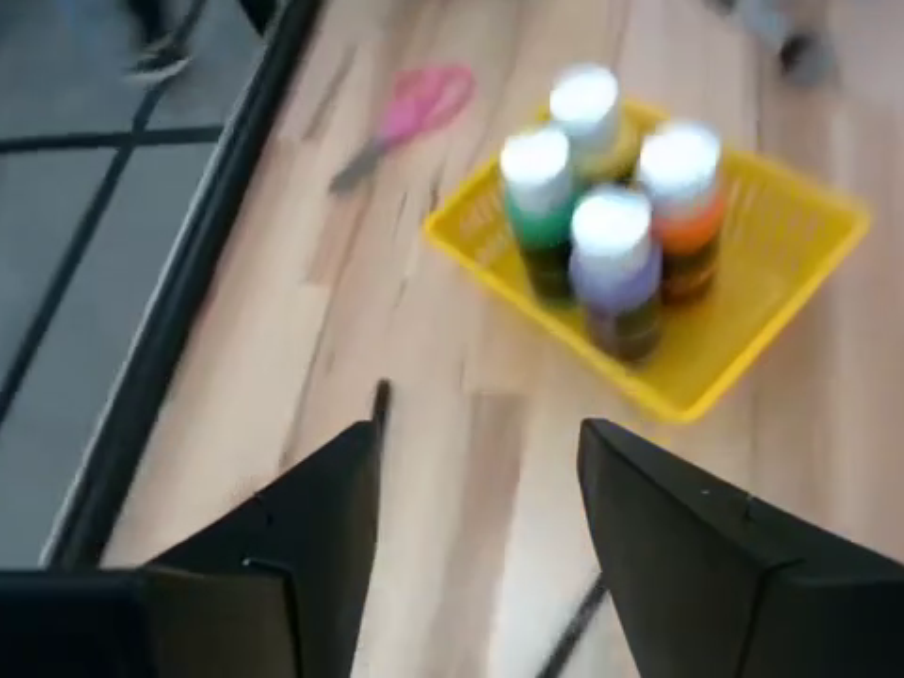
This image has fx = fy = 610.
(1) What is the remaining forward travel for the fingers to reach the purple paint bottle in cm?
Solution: Approx. 11 cm.
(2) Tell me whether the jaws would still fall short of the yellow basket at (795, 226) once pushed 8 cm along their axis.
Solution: Yes.
